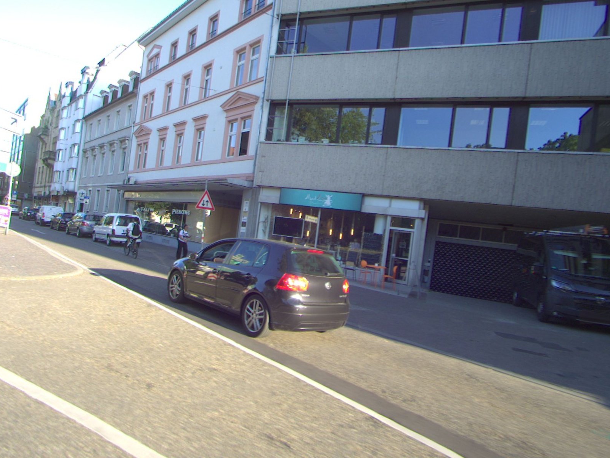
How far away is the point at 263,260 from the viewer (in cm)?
573

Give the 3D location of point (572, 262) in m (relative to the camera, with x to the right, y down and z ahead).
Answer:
(7.96, 0.97, 11.49)

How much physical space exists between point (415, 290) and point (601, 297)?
5968 millimetres

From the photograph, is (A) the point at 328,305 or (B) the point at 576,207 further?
(B) the point at 576,207

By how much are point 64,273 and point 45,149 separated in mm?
62169

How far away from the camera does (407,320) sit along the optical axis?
9.13 metres

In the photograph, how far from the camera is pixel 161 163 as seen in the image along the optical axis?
1077 inches

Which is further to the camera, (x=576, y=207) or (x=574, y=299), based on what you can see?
(x=576, y=207)

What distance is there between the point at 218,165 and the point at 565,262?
16.4 m

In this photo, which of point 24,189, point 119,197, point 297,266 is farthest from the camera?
point 24,189

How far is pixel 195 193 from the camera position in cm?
2210

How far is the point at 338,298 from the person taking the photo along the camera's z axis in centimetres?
562

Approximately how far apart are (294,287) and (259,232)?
43.0 feet

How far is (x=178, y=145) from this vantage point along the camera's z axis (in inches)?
995

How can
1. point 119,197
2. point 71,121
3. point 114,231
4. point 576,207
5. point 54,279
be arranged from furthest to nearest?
point 71,121 > point 119,197 > point 114,231 > point 576,207 > point 54,279

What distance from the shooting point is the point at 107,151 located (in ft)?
117

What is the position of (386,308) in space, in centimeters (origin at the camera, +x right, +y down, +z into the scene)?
(222, 209, 1031)

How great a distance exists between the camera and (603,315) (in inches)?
369

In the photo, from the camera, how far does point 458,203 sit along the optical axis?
1533 centimetres

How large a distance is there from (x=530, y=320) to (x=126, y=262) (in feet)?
44.7

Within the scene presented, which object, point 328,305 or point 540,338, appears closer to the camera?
point 328,305

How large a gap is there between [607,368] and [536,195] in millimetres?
8693

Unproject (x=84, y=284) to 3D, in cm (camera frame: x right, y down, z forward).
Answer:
(-483, 116, 800)
